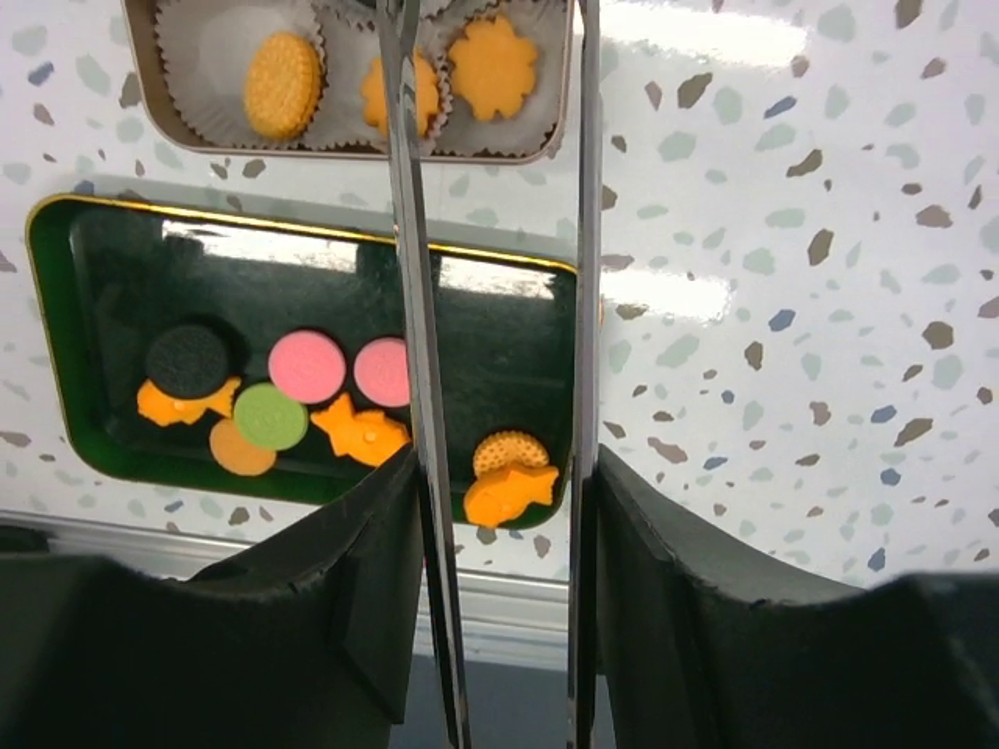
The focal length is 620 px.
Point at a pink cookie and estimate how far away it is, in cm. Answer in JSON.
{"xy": [306, 365], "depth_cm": 36.3}
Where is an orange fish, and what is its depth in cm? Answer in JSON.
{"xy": [366, 436], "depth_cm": 38.1}
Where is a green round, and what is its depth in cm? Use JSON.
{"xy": [272, 422], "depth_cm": 38.0}
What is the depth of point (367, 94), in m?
0.298
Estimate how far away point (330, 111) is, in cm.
29.7
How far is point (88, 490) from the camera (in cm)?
42.8
